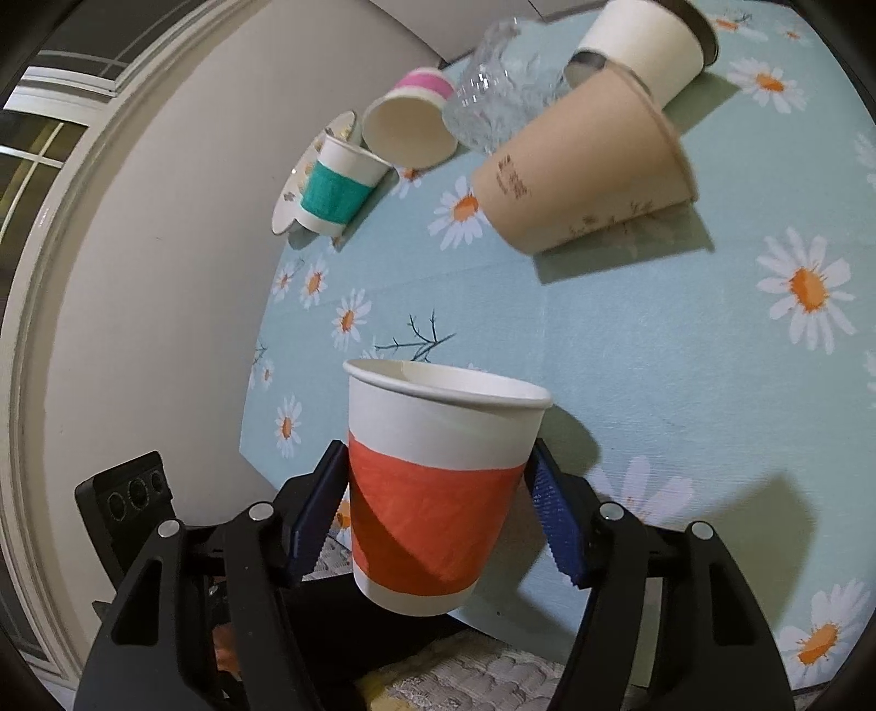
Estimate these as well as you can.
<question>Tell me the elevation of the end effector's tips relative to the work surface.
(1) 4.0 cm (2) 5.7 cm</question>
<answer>(1)</answer>
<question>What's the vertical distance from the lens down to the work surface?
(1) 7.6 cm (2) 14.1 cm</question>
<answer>(2)</answer>
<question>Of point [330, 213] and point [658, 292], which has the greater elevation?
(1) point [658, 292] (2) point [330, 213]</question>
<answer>(2)</answer>
